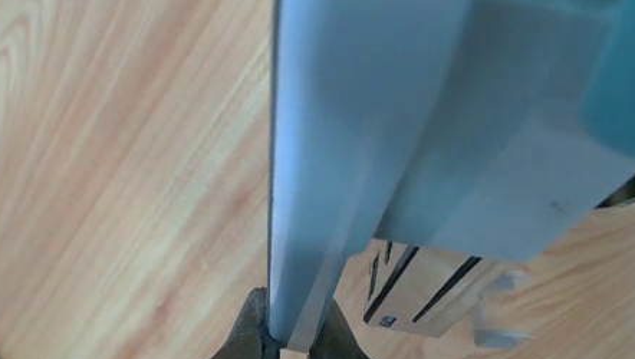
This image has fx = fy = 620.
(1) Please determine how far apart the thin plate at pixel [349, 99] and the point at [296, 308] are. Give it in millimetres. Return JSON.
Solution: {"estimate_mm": 48}
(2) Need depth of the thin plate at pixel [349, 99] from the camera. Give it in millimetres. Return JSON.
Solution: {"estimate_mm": 51}
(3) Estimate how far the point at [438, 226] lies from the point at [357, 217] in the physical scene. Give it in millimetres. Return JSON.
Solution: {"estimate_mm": 17}
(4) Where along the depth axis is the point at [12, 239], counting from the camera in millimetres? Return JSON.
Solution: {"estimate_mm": 261}
